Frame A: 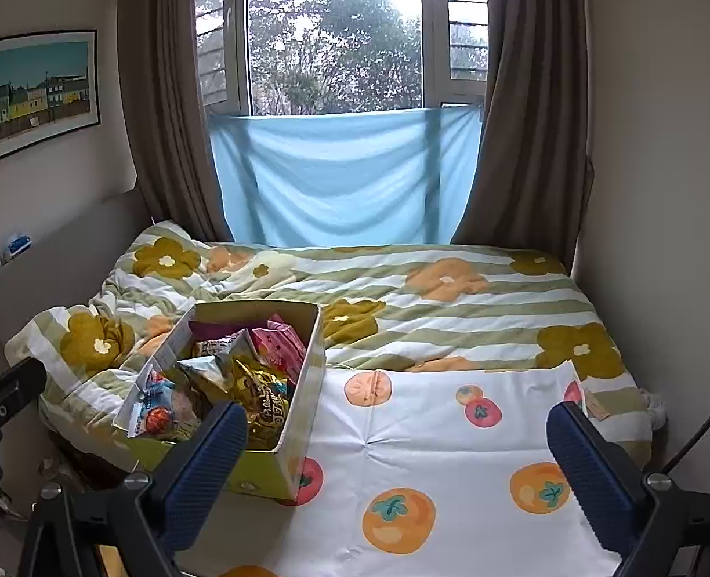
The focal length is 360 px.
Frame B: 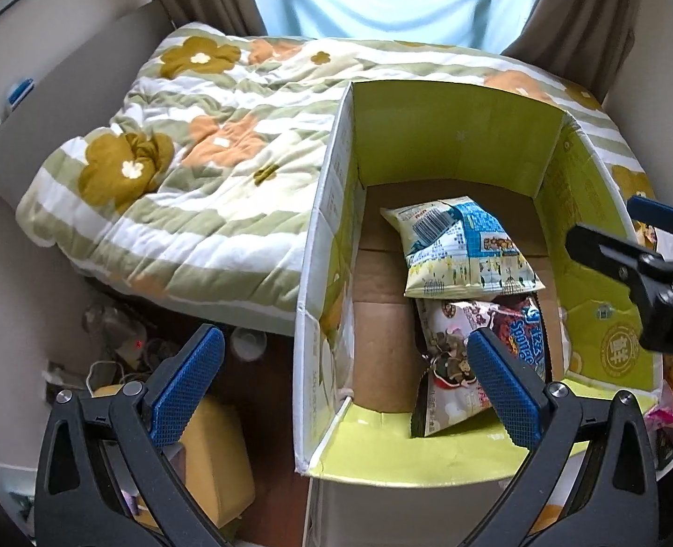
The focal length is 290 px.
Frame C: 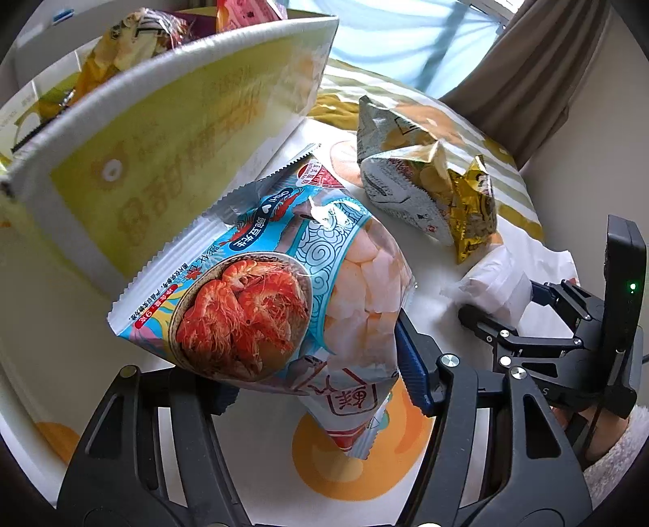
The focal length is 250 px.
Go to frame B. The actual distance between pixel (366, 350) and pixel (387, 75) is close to 0.9 m.
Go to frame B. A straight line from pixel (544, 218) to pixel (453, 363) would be 0.2 m long.
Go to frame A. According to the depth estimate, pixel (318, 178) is 1.6 m from the camera.
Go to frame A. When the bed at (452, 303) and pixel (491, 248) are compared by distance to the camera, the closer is the bed at (452, 303).
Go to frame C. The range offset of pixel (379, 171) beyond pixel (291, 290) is 0.1 m.
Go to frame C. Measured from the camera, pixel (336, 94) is 0.8 m away.
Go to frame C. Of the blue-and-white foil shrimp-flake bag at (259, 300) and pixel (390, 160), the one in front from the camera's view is the blue-and-white foil shrimp-flake bag at (259, 300).
